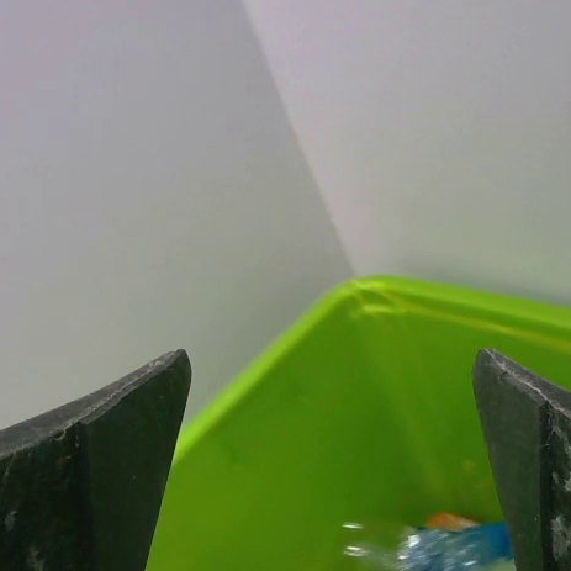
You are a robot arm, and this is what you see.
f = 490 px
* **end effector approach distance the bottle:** 21 millimetres
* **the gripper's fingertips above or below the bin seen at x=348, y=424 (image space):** above
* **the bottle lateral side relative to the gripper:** right
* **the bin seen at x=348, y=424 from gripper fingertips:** 314 millimetres
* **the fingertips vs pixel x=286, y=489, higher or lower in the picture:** higher
